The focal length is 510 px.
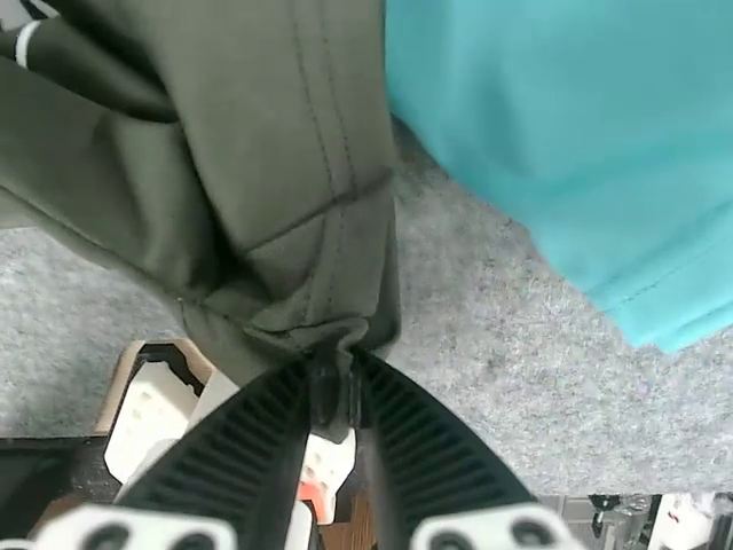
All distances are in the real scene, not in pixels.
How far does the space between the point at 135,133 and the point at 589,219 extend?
12.7 centimetres

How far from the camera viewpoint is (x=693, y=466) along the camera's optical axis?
0.24m

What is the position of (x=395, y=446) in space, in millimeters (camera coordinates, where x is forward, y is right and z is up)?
(98, 3, -32)

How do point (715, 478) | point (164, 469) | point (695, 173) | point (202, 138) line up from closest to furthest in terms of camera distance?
point (164, 469) → point (695, 173) → point (202, 138) → point (715, 478)

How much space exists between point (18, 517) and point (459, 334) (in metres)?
0.21

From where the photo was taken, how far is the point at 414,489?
87 mm

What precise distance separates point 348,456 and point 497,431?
69 millimetres

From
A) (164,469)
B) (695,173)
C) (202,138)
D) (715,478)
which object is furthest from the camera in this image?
(715,478)

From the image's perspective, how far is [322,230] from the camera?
0.14 m

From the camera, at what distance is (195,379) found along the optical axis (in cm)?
22.7

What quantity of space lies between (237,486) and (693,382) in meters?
0.21

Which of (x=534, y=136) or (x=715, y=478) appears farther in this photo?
(x=715, y=478)

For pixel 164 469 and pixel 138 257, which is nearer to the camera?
pixel 164 469

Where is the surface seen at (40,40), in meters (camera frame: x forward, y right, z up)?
(0.150, -0.098, 0.068)

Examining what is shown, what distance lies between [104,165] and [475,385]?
16.3cm

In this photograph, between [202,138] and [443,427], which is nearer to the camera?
[443,427]

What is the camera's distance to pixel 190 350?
22.1cm

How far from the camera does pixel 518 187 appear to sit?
14.0cm

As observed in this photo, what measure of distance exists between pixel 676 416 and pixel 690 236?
0.468 feet

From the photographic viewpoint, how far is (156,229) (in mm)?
149

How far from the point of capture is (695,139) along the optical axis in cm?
11.4

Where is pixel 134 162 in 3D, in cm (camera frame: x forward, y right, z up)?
(14.8, -7.0, 3.2)

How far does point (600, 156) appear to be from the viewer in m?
0.13
